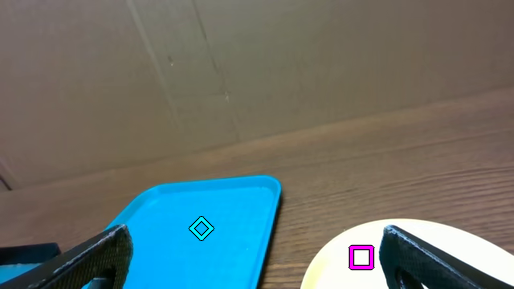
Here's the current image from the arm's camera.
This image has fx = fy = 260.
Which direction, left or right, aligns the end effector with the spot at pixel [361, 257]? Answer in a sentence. With the gripper as reference, the spot at pixel [361, 257] sits to the right.
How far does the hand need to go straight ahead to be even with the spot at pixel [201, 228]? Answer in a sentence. Depth-wise, along the approach, the spot at pixel [201, 228] lies in front of the fingers by 0.232 meters.
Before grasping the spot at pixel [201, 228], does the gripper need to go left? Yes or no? Yes
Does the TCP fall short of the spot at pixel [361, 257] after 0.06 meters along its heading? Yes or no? Yes
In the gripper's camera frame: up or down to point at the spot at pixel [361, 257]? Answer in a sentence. Seen from the hand camera, aiming at the spot at pixel [361, 257] calls for a shift down.
